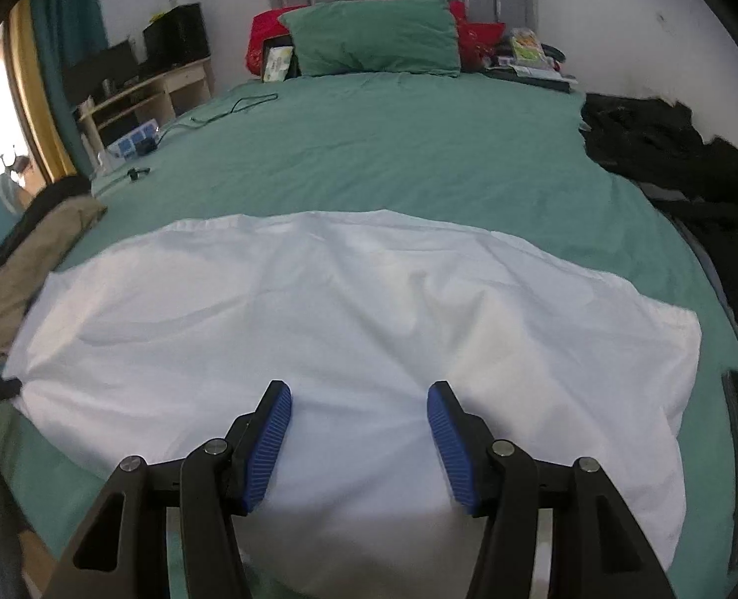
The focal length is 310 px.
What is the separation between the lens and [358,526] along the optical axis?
8.2 cm

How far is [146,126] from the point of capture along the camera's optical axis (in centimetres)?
54.8

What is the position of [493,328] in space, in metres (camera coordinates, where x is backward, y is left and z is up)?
(-0.126, -0.054, -0.012)

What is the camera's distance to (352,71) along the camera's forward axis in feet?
2.960

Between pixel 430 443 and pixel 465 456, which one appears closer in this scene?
pixel 465 456

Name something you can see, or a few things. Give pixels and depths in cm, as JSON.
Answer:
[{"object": "white cloth", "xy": [342, 330], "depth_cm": 13.4}]

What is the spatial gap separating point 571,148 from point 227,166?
0.507 m

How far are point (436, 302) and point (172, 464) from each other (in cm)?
12.4

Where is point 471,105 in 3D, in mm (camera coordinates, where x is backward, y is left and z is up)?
(-488, -202, 381)

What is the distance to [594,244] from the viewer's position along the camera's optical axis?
0.200 m

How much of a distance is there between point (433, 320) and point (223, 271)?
0.389 feet

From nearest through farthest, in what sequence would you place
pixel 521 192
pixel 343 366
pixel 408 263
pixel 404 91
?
pixel 343 366, pixel 408 263, pixel 521 192, pixel 404 91

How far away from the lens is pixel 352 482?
9.2 cm

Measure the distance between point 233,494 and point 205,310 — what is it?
111mm

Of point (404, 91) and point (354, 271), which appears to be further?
point (404, 91)

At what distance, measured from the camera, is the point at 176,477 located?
61 mm

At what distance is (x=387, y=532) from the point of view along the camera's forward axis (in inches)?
3.17

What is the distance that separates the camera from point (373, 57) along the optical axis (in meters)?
0.833
